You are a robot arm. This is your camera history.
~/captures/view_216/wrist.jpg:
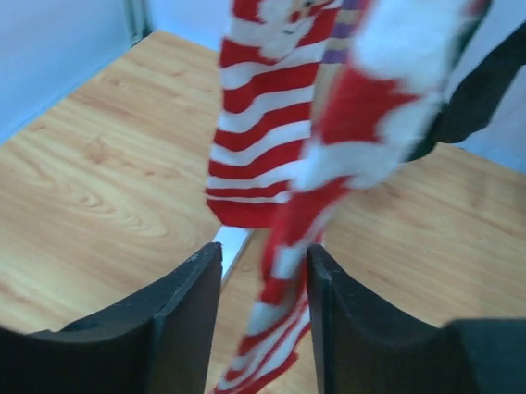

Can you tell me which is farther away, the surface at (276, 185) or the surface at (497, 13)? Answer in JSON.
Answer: {"estimate": "surface at (497, 13)"}
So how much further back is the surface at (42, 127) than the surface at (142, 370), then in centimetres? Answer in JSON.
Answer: {"estimate_cm": 45.4}
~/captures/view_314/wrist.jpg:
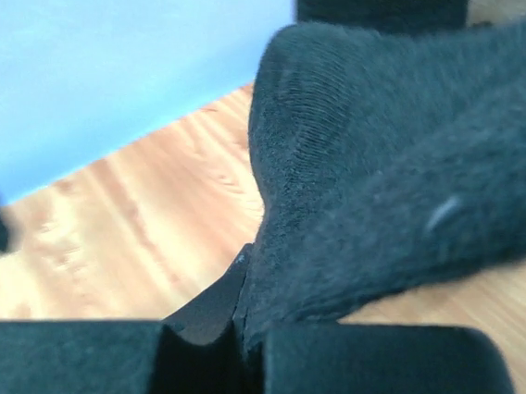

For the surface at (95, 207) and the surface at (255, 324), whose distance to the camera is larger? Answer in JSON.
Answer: {"estimate": "surface at (95, 207)"}
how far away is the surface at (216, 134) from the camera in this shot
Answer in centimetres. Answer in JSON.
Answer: {"estimate_cm": 55.8}
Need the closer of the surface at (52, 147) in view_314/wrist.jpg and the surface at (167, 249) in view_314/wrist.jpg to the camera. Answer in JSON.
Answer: {"estimate": "surface at (167, 249) in view_314/wrist.jpg"}
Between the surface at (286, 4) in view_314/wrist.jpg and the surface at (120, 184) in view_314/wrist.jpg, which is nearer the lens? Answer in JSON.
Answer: {"estimate": "surface at (120, 184) in view_314/wrist.jpg"}
